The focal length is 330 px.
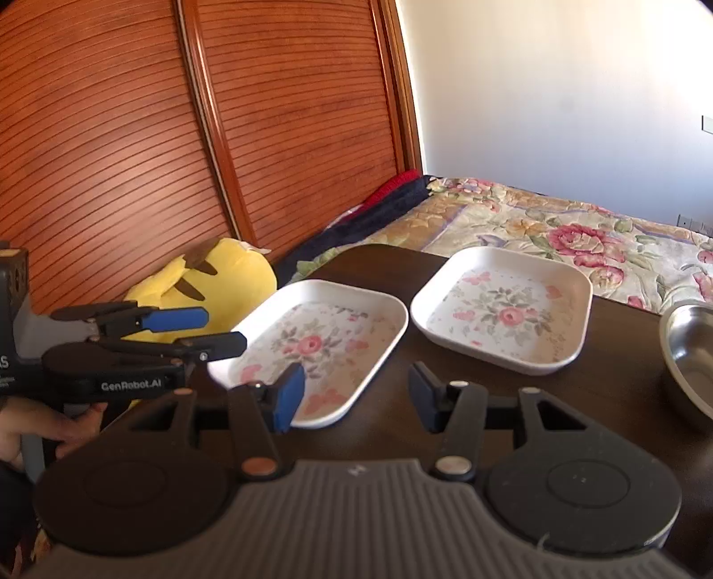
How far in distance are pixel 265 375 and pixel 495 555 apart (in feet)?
0.80

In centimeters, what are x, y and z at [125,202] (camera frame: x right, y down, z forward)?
(-50.1, -19.5, 56.0)

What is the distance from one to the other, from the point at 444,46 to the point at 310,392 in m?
2.13

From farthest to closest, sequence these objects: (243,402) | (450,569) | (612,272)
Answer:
(612,272), (243,402), (450,569)

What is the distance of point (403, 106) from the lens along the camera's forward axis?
3.544 ft

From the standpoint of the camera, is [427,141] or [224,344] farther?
[427,141]

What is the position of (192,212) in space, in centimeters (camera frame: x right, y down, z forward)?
(-39.4, -19.1, 69.5)

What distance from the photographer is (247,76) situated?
0.65 metres

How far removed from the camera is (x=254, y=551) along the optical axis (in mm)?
35

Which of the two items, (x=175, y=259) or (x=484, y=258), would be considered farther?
(x=175, y=259)

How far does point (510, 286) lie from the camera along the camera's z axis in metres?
0.30

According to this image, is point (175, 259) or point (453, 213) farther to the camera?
point (453, 213)

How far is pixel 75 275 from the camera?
1.665ft

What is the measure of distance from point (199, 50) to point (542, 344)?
830mm

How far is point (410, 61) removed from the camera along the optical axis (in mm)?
1739

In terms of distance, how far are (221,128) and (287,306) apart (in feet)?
1.87

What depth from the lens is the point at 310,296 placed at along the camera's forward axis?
33.2 cm

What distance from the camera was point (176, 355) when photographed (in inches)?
6.21

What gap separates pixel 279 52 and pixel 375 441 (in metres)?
0.91

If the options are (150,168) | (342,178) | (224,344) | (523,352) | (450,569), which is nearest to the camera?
(450,569)

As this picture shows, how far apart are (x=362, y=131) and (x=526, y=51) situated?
1.25 m

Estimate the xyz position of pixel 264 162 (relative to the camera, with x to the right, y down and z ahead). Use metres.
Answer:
(-0.241, -0.336, 0.777)

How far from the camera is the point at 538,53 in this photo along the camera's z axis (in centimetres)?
124.6
